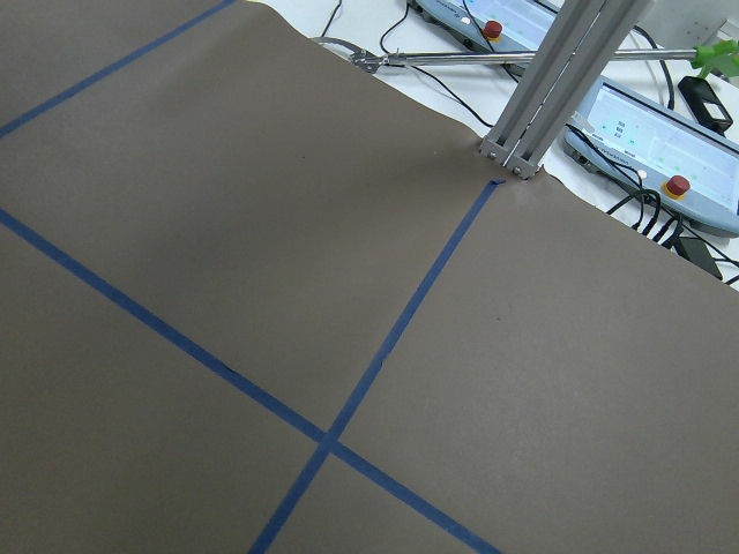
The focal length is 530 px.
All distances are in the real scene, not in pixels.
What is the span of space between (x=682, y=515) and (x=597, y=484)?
0.077 m

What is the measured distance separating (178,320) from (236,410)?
8.8cm

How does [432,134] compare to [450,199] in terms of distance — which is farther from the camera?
[432,134]

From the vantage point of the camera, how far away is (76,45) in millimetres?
563

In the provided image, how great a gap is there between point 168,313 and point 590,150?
64.4 centimetres

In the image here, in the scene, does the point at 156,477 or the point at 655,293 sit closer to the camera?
the point at 156,477

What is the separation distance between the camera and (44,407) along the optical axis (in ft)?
1.212

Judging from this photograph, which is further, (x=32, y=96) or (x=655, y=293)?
(x=655, y=293)

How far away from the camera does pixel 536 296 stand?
0.524m

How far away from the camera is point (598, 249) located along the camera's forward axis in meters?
0.577

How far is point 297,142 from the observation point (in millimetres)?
561

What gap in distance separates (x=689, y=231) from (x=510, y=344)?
418mm

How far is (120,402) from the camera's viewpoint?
0.383 metres

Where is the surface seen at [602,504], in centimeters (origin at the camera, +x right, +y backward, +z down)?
(18.4, -42.5, 18.3)

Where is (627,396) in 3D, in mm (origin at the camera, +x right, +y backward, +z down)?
(234, -485, 110)

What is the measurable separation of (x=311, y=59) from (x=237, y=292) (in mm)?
333

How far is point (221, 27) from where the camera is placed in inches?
24.87

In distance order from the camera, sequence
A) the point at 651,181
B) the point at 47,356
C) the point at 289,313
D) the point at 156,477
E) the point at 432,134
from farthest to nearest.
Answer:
the point at 651,181, the point at 432,134, the point at 289,313, the point at 47,356, the point at 156,477

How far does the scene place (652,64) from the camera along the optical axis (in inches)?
40.36

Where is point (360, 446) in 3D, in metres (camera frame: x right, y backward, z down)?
(-0.008, -0.406, 0.130)

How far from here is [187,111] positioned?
21.59 inches

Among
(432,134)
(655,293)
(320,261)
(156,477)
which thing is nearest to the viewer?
(156,477)

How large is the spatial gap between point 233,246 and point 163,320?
91 mm
